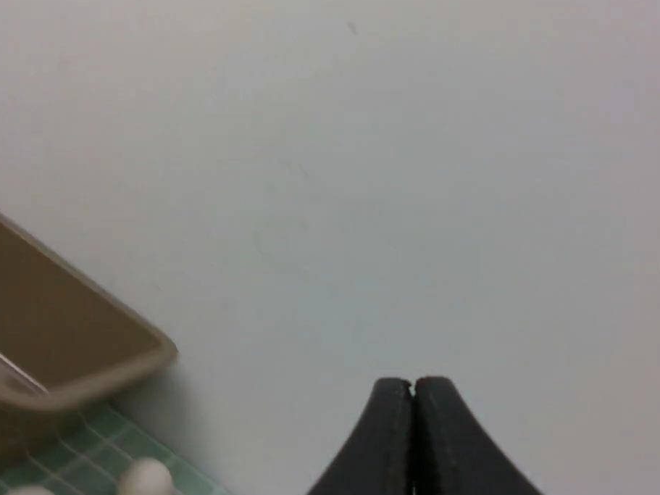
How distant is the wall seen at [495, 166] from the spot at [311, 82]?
Somewhere around 17.2 cm.
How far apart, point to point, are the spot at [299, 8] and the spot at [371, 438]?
The distance is about 52.2 cm.
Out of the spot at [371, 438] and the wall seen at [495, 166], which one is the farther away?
It would be the wall seen at [495, 166].
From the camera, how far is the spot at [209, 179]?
The camera is 59.2 cm from the spot at [209, 179].
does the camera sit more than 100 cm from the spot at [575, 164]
No.
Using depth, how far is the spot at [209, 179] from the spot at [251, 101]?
The distance is about 7.7 cm.
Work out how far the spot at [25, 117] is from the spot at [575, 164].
Approximately 48.1 cm.
